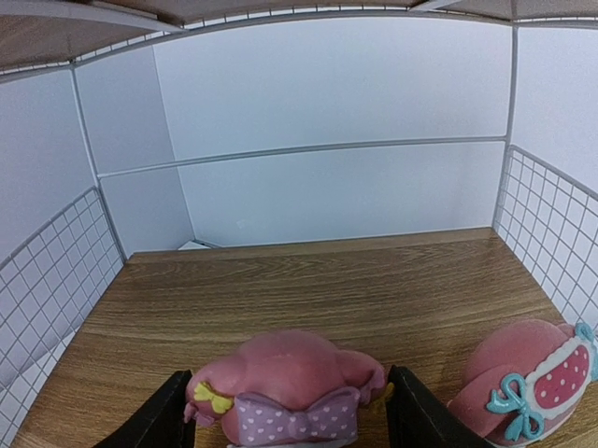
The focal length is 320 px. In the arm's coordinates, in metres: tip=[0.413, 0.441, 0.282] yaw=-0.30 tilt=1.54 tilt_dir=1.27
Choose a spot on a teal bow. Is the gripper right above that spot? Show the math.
Teal bow: pixel (510, 402)
Spot straight below the gripper: (290, 388)
Gap right in the picture ≈ 0.057 m
Gap up in the picture ≈ -0.027 m
Picture right, in the arm's axes = (cos(yaw), sin(yaw)) = (cos(-0.30), sin(-0.30)) = (0.955, -0.296)
Picture up, in the arm's axes = (-sin(yaw), cos(yaw)) = (0.296, 0.955)
Move = gap right × picture right + gap up × picture up = 0.057 × (0.955, -0.296) + (-0.027) × (0.296, 0.955) = (0.046, -0.043) m
Goal = tip + move = (0.413, 0.441) + (0.046, -0.043) = (0.459, 0.398) m
Distance to move = √(0.046² + (-0.043)²) = 0.063 m
Lined up (within 0.02 m)? 0.063 ≥ 0.02, so no
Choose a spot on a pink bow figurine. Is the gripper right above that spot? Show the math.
Pink bow figurine: pixel (291, 378)
Spot straight below the gripper: (290, 388)
Gap right in the picture ≈ 0.003 m
Gap up in the picture ≈ -0.012 m (as if seen from straight overhead; perspective puts the point's pixel above the landing spot)
Picture right, in the arm's axes = (cos(yaw), sin(yaw)) = (cos(-0.30), sin(-0.30)) = (0.955, -0.296)
Picture up, in the arm's axes = (-sin(yaw), cos(yaw)) = (0.296, 0.955)
Move = gap right × picture right + gap up × picture up = 0.003 × (0.955, -0.296) + (-0.012) × (0.296, 0.955) = (-0.001, -0.012) m
Goal = tip + move = (0.413, 0.441) + (-0.001, -0.012) = (0.412, 0.429) m
Distance to move = √((-0.001)² + (-0.012)²) = 0.012 m
Lined up (within 0.02 m)? 0.012 < 0.02, so yes
